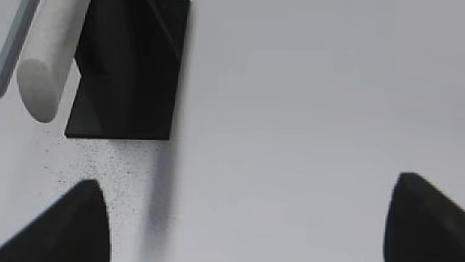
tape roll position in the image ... not in view
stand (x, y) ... 132,28
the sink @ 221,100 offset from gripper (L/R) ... not in this picture
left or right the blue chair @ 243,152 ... not in view
